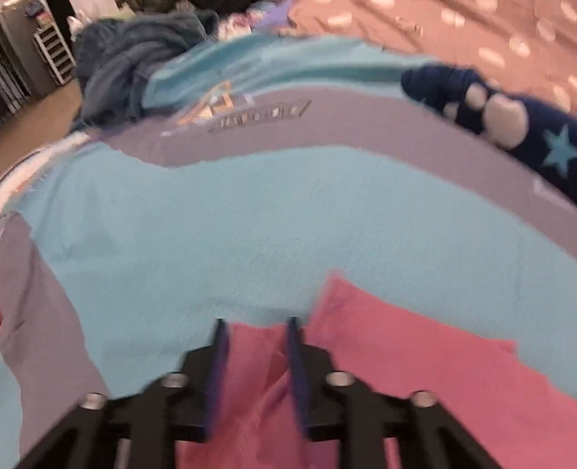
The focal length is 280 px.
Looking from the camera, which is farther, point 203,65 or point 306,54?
point 203,65

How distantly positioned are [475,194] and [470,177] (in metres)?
0.02

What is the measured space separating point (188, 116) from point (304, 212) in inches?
15.99

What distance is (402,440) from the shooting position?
0.06m

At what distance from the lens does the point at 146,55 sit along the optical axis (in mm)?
485

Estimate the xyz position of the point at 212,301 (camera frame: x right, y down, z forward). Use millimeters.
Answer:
(-47, 41, 165)

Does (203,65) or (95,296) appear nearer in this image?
(95,296)

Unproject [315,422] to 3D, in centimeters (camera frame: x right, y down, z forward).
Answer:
(0.9, 5.1, 6.4)

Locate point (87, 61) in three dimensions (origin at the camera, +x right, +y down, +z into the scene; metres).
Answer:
(-0.609, -0.576, 0.590)

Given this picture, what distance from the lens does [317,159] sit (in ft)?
0.76

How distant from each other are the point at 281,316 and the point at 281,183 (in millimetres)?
117

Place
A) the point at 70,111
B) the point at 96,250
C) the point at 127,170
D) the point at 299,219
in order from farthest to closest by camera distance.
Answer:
the point at 70,111
the point at 127,170
the point at 96,250
the point at 299,219

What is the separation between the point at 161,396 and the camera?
6.4 centimetres

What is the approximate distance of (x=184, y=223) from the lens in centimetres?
25.2

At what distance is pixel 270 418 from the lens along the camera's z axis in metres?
0.10

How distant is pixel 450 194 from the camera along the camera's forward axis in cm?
18.6

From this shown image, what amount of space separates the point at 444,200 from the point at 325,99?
20.7 centimetres

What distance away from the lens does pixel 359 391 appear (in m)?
0.07

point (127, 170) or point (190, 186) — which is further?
point (127, 170)

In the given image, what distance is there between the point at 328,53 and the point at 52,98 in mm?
4020

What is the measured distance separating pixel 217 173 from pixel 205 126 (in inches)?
6.41

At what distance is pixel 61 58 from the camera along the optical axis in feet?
7.16

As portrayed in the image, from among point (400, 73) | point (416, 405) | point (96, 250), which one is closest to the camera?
point (416, 405)
